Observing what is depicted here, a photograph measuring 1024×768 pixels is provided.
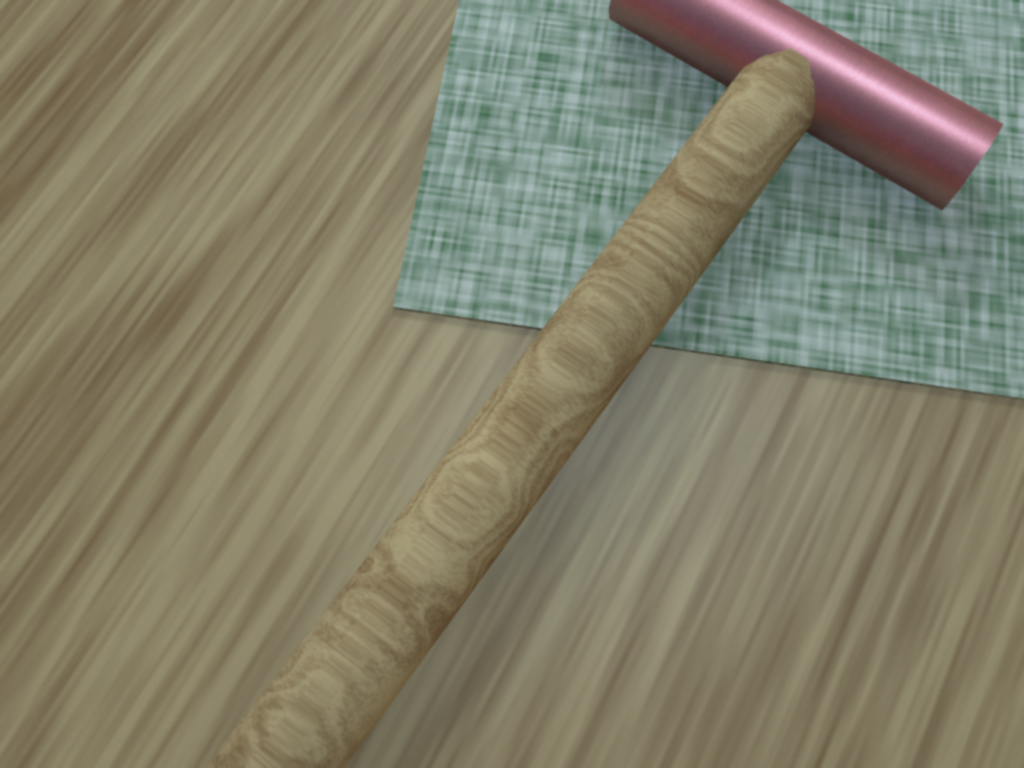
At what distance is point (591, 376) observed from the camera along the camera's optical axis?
24.2 cm

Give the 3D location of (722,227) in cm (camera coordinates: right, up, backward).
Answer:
(5.4, 4.0, -26.0)

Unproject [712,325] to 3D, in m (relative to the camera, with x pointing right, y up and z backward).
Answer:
(0.054, 0.016, -0.272)

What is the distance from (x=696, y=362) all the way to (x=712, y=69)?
85mm

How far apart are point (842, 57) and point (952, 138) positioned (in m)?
0.036

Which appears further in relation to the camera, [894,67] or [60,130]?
[60,130]

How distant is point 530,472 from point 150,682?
10.5cm

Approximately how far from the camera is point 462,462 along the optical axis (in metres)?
0.234

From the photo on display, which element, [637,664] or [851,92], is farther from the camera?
[851,92]

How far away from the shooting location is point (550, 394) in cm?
23.8

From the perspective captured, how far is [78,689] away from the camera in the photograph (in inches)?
9.50

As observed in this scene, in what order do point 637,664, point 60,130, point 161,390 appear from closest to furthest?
point 637,664 < point 161,390 < point 60,130

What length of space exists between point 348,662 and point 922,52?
0.241 metres

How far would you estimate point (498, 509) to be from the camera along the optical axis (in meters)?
0.231

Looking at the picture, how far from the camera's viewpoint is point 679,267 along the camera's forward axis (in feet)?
0.828

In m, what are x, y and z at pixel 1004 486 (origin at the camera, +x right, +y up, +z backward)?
(0.127, -0.026, -0.259)

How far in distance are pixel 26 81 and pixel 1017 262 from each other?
0.292 meters

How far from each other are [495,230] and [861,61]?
0.108 m

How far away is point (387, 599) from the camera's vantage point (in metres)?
0.222

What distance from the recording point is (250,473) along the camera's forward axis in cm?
25.9

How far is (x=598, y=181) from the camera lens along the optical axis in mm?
287

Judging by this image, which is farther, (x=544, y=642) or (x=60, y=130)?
(x=60, y=130)

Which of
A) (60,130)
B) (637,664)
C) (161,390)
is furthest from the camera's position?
(60,130)
